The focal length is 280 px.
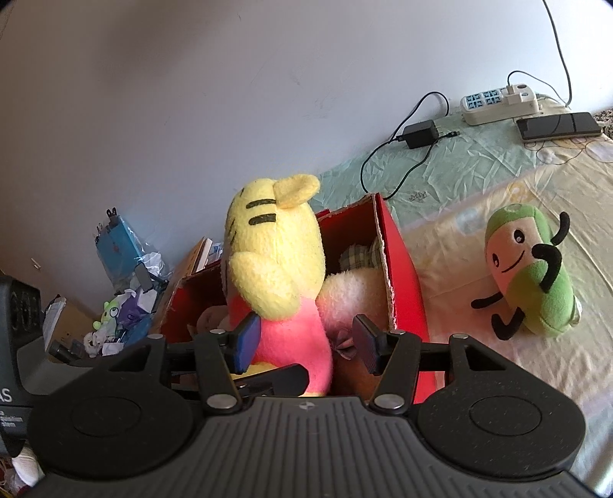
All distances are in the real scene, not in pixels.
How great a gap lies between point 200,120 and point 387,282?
2.022 ft

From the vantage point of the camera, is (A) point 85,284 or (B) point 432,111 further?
(A) point 85,284

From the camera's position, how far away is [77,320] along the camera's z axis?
912mm

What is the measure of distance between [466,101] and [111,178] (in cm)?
96.6

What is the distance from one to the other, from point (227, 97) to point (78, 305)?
154.7 cm

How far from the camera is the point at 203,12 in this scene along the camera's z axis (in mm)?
422

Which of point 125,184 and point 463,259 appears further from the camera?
point 125,184

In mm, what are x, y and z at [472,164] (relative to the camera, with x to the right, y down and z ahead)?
(262, -134, 389)

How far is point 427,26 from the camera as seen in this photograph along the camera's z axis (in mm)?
414

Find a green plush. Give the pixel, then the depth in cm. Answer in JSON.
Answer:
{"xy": [536, 268], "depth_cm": 17.3}

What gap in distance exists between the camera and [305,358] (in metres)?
0.16

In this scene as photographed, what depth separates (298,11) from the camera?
42.6cm

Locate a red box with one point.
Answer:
(398, 260)

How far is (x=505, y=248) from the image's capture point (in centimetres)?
20.5

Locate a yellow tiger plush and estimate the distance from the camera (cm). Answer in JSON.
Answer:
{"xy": [274, 268], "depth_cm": 15.3}

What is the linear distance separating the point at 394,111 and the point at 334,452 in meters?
0.64

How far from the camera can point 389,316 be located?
160 mm

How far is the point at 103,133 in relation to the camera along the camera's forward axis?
61.5 cm

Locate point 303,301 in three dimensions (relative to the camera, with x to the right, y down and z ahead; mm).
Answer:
(-3, 34, 183)

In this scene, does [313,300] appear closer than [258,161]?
Yes
